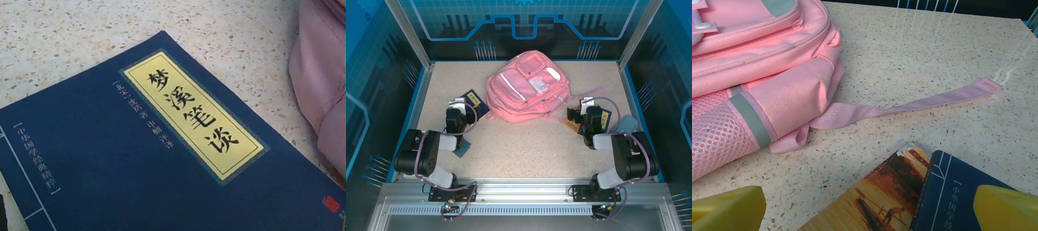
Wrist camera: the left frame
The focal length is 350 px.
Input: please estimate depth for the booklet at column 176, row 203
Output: around 16.7 cm
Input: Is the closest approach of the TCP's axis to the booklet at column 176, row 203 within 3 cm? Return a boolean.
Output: false
